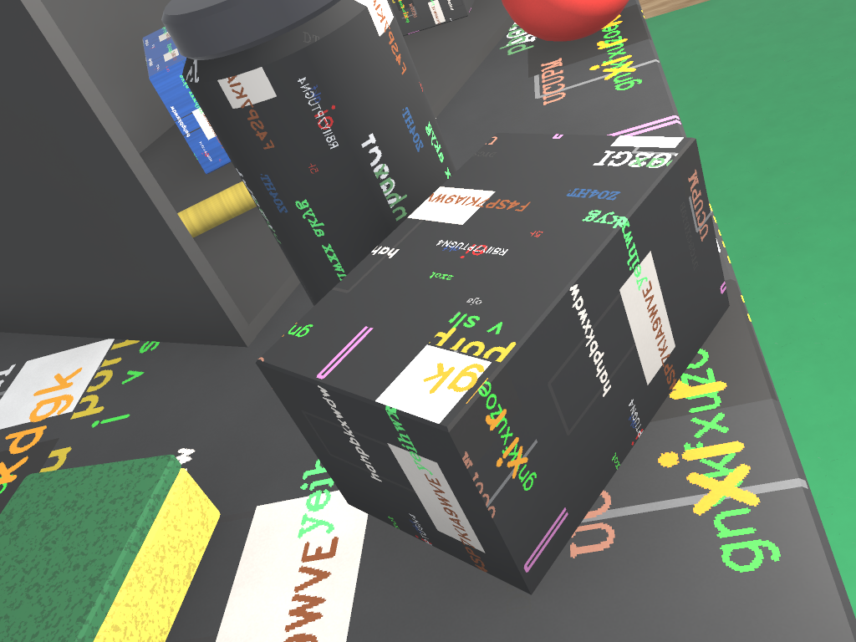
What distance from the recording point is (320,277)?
304 mm

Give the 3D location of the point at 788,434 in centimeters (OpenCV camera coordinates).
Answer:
(10.2, 3.2, 23.7)

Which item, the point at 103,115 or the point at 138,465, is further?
the point at 103,115

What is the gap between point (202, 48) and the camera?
256 millimetres

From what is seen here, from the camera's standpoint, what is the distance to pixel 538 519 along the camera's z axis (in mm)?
221

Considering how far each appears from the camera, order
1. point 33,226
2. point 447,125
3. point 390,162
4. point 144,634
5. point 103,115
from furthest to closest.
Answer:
point 447,125
point 33,226
point 103,115
point 390,162
point 144,634

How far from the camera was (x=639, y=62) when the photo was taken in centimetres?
45.7

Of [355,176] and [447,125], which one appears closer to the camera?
[355,176]

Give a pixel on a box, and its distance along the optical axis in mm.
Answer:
(509,343), 203 mm

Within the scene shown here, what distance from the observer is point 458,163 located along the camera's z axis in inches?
17.44

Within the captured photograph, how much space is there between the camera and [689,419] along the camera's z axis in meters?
0.252

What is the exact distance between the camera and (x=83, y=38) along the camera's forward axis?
59.9 cm

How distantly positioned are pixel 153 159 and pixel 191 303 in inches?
11.27

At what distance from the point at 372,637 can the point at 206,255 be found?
27.3 centimetres

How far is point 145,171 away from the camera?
330 millimetres

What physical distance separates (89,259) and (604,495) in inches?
10.46

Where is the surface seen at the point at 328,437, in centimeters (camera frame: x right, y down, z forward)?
(-2.9, 3.4, 24.4)

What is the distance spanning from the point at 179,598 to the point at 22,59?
7.96 inches
